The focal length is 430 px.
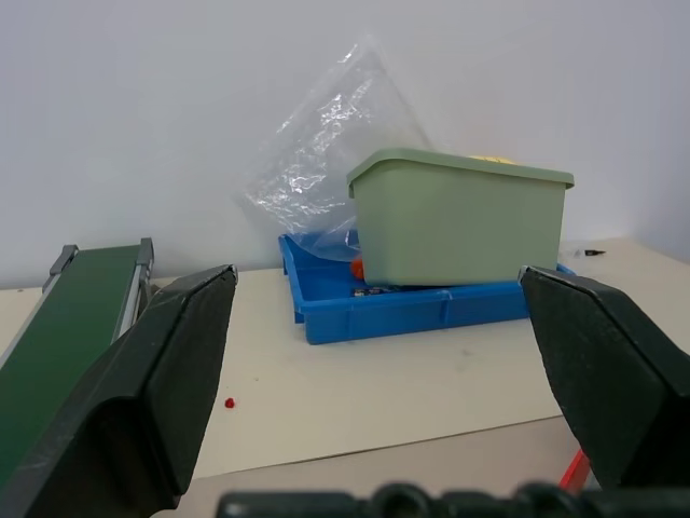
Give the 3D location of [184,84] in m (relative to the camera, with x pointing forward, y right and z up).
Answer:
(0.579, -0.219, 0.237)

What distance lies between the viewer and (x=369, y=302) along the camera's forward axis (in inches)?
18.52

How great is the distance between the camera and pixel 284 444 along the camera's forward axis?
35.4 cm

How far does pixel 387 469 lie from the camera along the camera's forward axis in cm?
33.1

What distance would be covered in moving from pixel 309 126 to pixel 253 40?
13.6cm

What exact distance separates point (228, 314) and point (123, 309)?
0.388 m

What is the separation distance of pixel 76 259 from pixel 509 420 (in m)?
0.543

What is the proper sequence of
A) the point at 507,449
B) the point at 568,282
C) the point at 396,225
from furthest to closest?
the point at 396,225
the point at 507,449
the point at 568,282

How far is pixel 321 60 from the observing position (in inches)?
23.76

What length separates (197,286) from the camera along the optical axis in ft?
0.268

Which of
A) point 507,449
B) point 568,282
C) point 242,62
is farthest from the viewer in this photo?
point 242,62

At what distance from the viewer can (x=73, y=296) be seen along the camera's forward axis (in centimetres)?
45.7

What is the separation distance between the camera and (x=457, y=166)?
0.500 m

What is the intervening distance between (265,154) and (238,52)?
141 mm

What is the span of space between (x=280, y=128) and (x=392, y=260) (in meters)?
0.277

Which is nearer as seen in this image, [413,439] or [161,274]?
[413,439]

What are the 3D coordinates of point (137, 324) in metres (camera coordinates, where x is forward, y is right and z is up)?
(0.071, -0.035, -0.011)

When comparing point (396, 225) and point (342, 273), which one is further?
point (342, 273)

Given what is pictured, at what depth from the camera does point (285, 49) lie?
1.937ft

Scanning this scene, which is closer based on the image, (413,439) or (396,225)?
(413,439)

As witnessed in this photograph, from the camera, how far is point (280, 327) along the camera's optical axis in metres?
0.521

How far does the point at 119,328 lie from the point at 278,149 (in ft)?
1.103

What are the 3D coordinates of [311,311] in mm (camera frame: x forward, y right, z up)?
(460, -36, -58)
